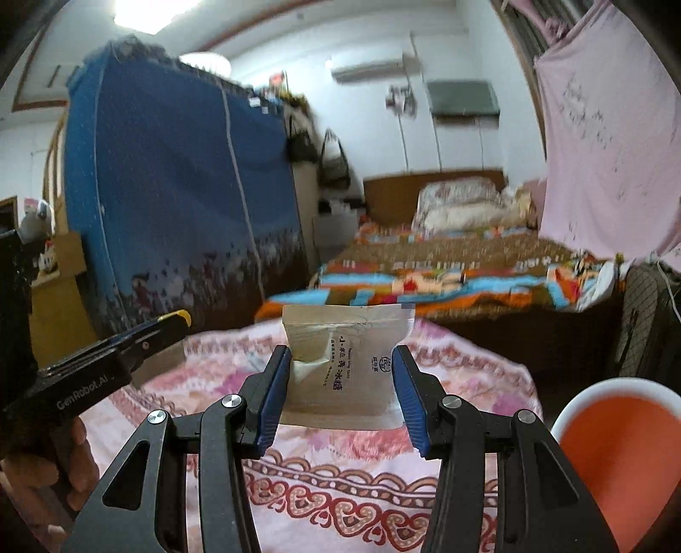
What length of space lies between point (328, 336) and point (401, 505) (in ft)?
0.36

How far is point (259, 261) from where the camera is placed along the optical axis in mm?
1367

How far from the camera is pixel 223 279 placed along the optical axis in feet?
3.60

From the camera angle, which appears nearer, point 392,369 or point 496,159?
point 392,369

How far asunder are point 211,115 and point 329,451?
141.7cm

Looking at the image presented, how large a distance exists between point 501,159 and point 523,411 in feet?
9.12

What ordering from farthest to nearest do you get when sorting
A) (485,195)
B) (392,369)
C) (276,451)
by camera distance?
1. (485,195)
2. (276,451)
3. (392,369)

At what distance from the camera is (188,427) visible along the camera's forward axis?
6.3 cm

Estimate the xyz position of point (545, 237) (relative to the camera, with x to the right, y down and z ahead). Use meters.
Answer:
(1.274, -0.285, 1.218)

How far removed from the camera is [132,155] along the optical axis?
0.63 meters

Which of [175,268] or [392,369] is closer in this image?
[392,369]

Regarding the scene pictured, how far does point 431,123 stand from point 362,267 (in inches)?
77.89

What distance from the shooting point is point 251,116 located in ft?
4.36

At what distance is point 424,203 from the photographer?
202.1cm

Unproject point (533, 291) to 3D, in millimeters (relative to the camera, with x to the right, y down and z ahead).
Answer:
(509, 20, 545)

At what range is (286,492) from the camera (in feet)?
0.42

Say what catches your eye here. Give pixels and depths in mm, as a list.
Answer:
- beige paper packet (353, 362): 110 mm

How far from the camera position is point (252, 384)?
0.09 metres
